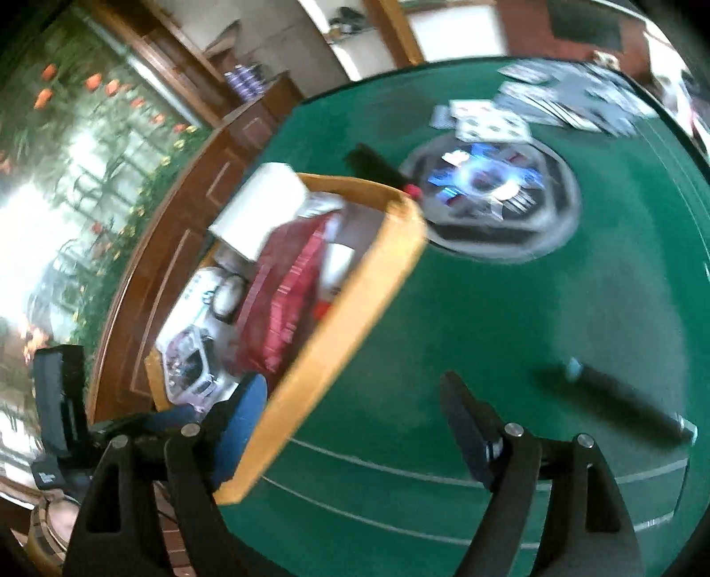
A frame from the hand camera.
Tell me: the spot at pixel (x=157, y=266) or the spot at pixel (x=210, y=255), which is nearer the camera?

The spot at pixel (x=210, y=255).

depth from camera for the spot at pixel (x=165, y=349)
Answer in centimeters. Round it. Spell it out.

Twenty-eight centimetres.

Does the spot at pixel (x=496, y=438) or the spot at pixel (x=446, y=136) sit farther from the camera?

The spot at pixel (x=446, y=136).

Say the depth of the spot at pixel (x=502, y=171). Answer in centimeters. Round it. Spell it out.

Twenty-two centimetres.

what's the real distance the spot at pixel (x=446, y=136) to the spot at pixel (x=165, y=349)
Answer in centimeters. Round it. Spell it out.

Forty-four centimetres.

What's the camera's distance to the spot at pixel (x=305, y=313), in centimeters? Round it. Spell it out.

Twenty-two centimetres.

